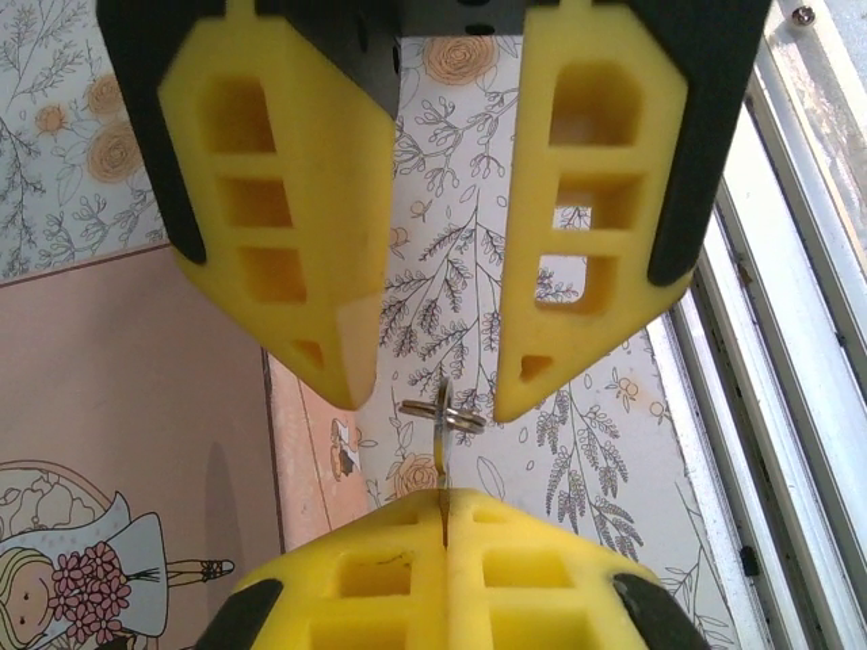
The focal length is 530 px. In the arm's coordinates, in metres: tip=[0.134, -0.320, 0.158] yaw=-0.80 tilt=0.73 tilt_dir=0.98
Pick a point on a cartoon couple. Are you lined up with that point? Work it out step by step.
Cartoon couple: pixel (95, 581)
Where the gripper would land if lowered vertically: (507, 485)
Gap right in the picture ≈ -0.122 m
Gap up in the picture ≈ -0.025 m
Picture right, in the arm's axes = (cos(yaw), sin(yaw)) = (cos(-0.80), sin(-0.80)) = (0.697, -0.717)
Picture up, in the arm's axes = (-sin(yaw), cos(yaw)) = (0.717, 0.697)
Move = gap right * picture right + gap up * picture up = -0.122 * (0.697, -0.717) + (-0.025) * (0.717, 0.697) = (-0.103, 0.070) m
Target = tip + move = (0.134, -0.320) + (-0.103, 0.070) = (0.031, -0.250) m
Length of the move = sqrt((-0.103)^2 + 0.070^2) = 0.125 m
Lined up (within 0.02 m)? 0.125 >= 0.02, so no
